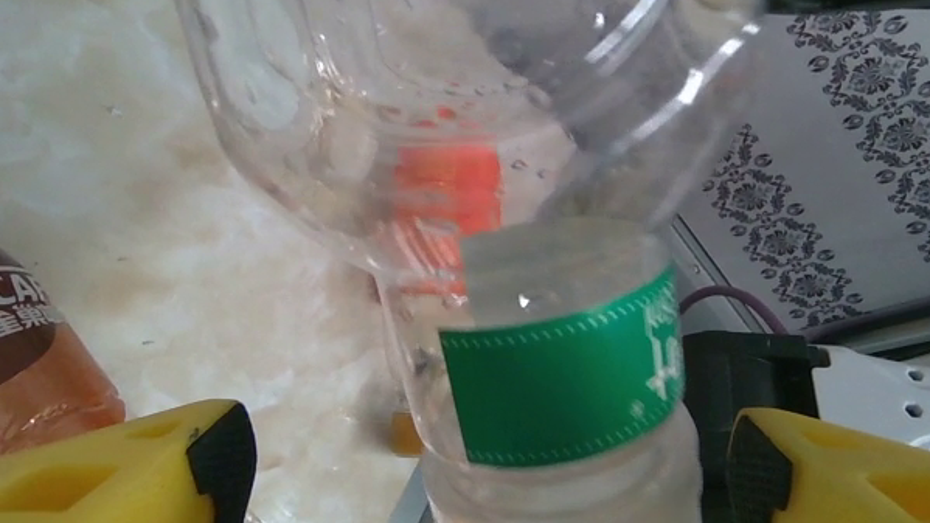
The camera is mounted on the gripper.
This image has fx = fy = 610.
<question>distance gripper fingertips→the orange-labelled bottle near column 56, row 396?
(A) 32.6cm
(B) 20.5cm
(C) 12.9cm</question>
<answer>(C)</answer>
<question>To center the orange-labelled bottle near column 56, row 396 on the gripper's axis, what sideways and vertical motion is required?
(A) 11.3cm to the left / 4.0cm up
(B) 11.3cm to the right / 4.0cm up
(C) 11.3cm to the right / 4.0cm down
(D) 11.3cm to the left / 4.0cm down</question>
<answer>(D)</answer>
